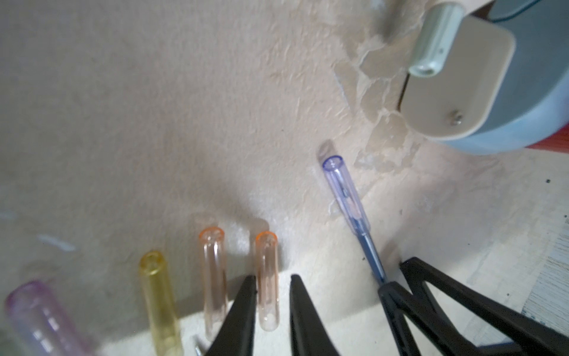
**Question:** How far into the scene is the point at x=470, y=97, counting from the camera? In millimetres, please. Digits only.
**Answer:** 75

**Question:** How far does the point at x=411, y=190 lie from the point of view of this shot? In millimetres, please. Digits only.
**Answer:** 127

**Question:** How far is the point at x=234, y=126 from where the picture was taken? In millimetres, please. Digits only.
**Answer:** 72

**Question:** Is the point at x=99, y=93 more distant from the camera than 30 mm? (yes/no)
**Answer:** Yes

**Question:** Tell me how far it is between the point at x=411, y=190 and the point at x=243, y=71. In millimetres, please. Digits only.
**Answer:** 122

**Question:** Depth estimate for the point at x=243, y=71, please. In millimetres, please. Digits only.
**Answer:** 69

